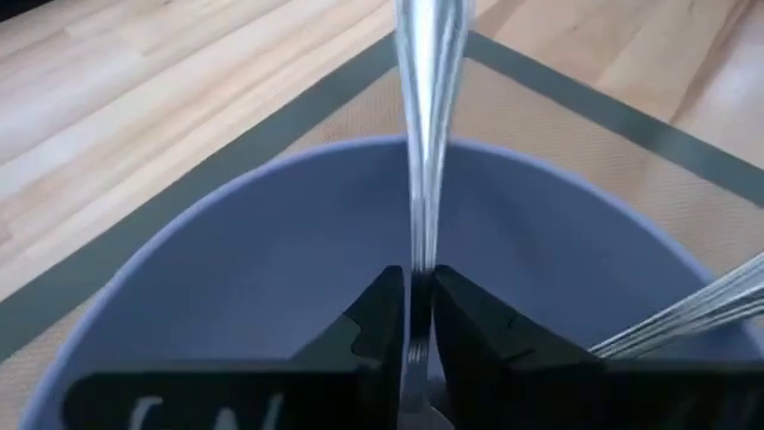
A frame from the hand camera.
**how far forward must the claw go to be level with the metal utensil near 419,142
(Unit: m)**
0.008

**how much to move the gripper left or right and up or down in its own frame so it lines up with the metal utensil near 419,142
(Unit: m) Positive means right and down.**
-0.001, -0.039

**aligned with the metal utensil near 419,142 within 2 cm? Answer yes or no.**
No

